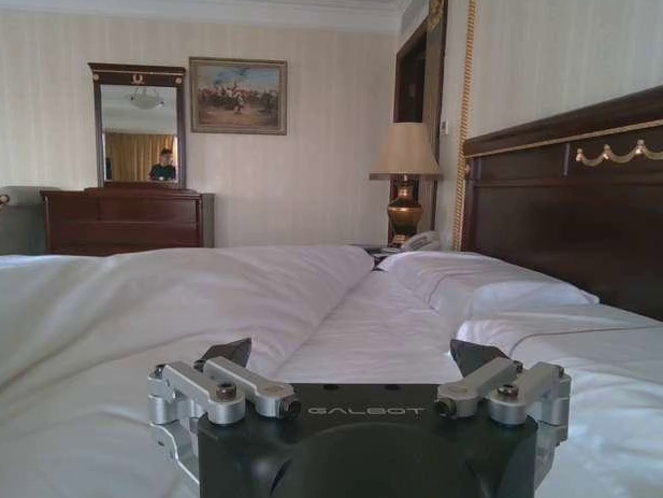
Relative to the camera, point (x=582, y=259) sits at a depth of 1.2 m.
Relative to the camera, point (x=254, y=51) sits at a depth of 3.5 m.
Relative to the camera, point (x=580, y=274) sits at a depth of 1.2 m.
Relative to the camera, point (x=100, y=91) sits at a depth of 3.3 m.
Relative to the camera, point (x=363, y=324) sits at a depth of 1.2 m.
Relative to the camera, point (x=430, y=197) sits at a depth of 2.7 m.
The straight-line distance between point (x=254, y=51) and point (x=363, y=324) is 3.0 m.
